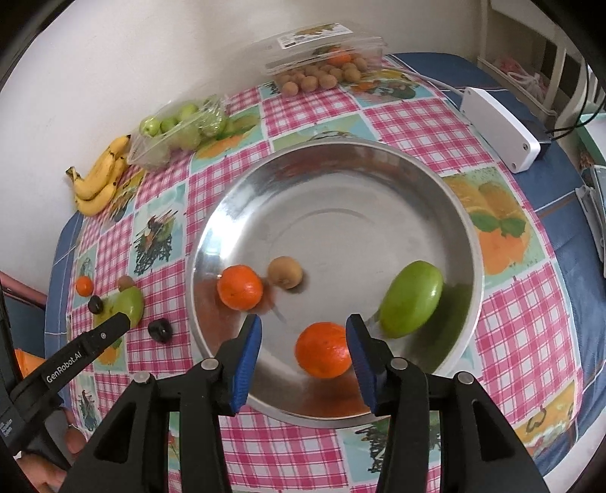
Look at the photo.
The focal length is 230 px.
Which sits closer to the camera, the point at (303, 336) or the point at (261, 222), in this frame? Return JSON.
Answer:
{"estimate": "point at (303, 336)"}
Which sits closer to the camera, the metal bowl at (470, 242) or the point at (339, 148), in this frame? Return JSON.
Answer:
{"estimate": "metal bowl at (470, 242)"}
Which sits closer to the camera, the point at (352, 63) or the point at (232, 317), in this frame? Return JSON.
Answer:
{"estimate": "point at (232, 317)"}
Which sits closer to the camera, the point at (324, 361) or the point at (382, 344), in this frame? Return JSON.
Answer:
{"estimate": "point at (382, 344)"}
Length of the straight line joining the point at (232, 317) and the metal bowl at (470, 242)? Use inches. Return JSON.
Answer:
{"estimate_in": 8.1}
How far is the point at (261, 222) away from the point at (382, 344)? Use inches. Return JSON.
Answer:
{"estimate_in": 6.8}
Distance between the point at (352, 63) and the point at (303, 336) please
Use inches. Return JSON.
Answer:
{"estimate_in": 15.6}
